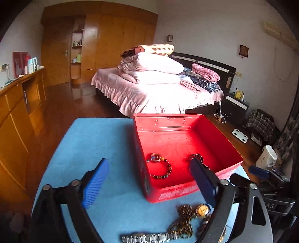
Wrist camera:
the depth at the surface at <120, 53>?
9.1 ft
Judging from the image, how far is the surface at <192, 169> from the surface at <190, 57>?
10.0 ft
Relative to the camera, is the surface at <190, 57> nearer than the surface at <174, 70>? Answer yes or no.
no
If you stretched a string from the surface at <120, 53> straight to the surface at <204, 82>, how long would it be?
8.6 ft
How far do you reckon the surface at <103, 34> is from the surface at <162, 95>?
9.4 ft
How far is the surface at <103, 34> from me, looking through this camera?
7.1 ft
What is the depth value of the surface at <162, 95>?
3.2 ft
